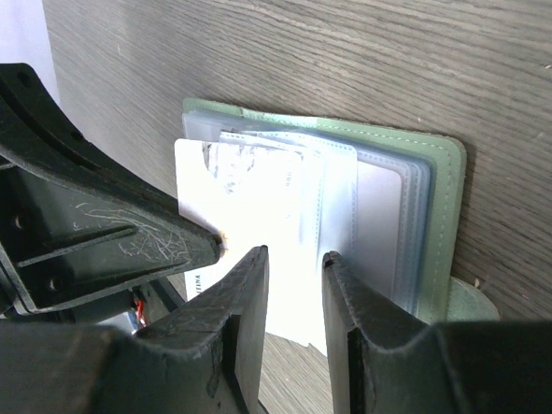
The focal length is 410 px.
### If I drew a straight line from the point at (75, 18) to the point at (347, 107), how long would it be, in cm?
33.0

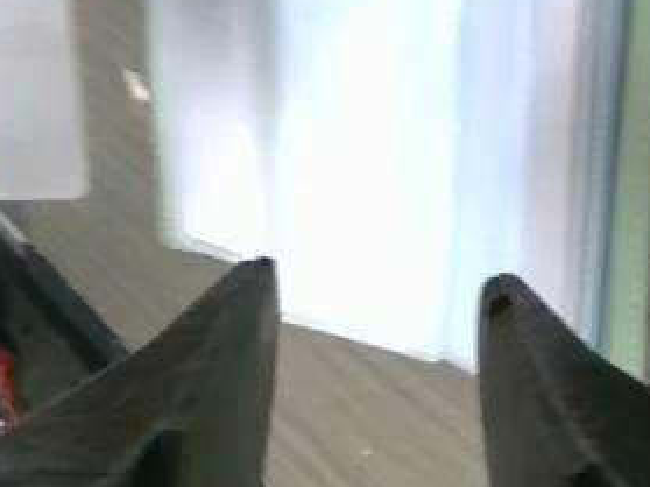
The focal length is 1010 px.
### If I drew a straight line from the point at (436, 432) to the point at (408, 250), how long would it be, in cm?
5.4

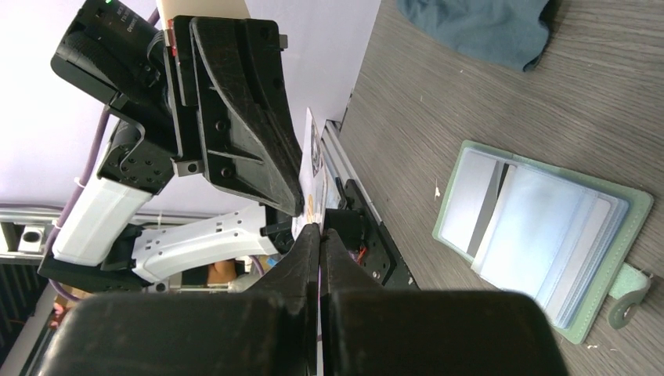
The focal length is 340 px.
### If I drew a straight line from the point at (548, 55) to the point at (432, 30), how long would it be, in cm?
15.5

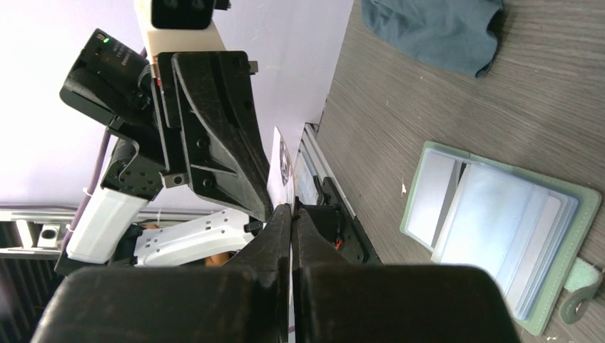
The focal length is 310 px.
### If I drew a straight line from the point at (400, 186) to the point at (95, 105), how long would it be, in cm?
32.3

